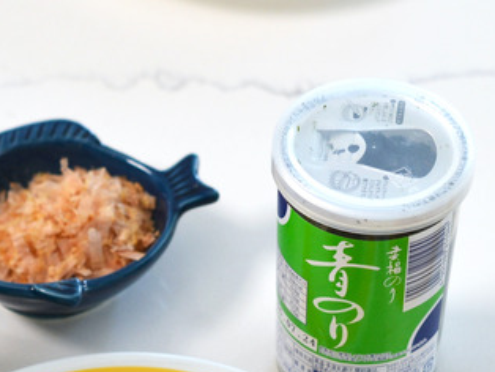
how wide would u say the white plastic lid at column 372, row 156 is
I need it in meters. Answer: 0.069 m
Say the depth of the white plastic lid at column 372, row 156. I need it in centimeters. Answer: 70.6 cm
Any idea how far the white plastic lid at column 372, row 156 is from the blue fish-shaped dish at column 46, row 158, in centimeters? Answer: 17.8 cm
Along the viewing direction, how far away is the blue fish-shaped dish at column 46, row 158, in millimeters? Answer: 840 mm
